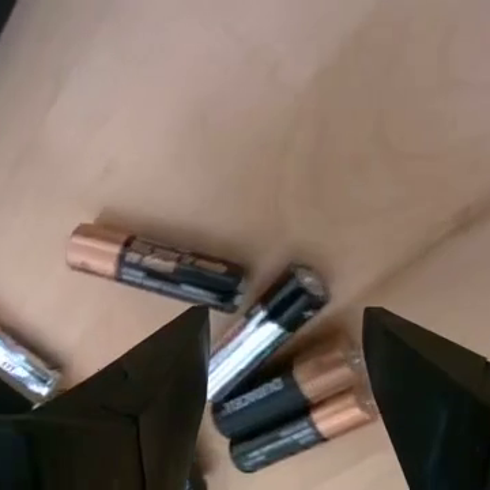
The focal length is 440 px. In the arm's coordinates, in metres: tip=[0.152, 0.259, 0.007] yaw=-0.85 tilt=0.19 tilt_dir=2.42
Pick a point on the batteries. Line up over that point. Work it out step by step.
Batteries: pixel (271, 395)
Where the gripper would land: (299, 312)
Offset right in the image ≈ -0.007 m
Offset up in the image ≈ -0.026 m
Image right, in the arm's axes = (cos(yaw), sin(yaw)) = (cos(-0.85), sin(-0.85)) = (0.660, -0.751)
Image up, in the arm's axes = (-sin(yaw), cos(yaw)) = (0.751, 0.660)
Move = offset right × image right + offset up × image up = -0.007 × (0.660, -0.751) + (-0.026) × (0.751, 0.660) = (-0.024, -0.012) m
Target = tip + move = (0.152, 0.259) + (-0.024, -0.012) = (0.128, 0.247) m
Length of the move = √((-0.024)² + (-0.012)²) = 0.027 m
Lined up to begin with (within 0.02 m)? 0.027 ≥ 0.02, so no
